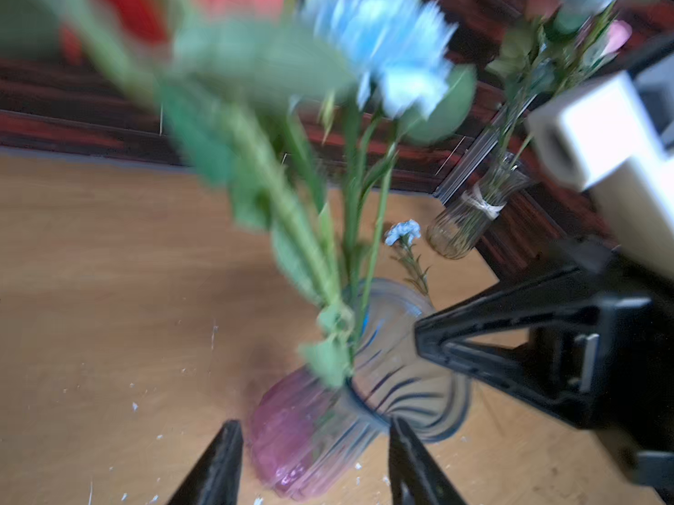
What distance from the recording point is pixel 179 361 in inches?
12.88

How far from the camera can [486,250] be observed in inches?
31.88

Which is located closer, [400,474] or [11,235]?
[400,474]

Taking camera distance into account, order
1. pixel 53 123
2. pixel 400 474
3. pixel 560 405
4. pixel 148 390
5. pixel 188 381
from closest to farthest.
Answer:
pixel 400 474 → pixel 560 405 → pixel 148 390 → pixel 188 381 → pixel 53 123

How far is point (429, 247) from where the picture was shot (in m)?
0.714

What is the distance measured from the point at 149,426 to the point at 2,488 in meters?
0.105

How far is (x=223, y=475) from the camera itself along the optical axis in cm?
6.8

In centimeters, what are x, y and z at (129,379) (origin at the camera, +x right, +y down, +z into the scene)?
(-21.5, 12.4, 29.4)

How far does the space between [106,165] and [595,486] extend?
2.909 ft

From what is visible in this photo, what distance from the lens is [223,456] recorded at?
2.84 inches

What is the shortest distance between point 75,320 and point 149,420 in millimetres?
133

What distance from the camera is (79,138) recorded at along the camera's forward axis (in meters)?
0.418

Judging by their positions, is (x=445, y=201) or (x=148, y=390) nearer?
(x=148, y=390)

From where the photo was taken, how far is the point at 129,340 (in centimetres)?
31.6

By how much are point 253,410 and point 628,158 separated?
0.352 m

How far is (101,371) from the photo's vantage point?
0.286m

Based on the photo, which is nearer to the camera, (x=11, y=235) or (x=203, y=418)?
(x=203, y=418)

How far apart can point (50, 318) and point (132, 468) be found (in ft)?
0.565

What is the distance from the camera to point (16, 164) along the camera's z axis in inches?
14.98

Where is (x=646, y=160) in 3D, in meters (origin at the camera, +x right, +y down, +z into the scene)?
(0.094, -0.026, 0.103)

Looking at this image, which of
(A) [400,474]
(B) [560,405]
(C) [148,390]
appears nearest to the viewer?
(A) [400,474]

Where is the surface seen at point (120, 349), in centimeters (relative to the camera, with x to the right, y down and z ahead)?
(-23.5, 9.9, 30.6)

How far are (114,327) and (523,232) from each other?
81.2 cm
